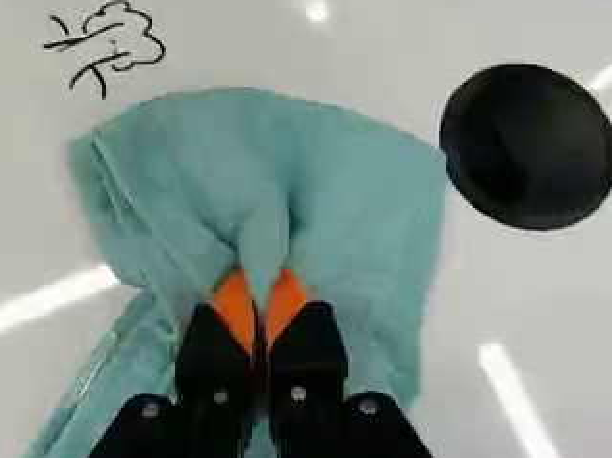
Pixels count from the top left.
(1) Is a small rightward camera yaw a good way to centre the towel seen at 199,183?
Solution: No
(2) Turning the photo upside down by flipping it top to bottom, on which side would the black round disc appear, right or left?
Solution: Right
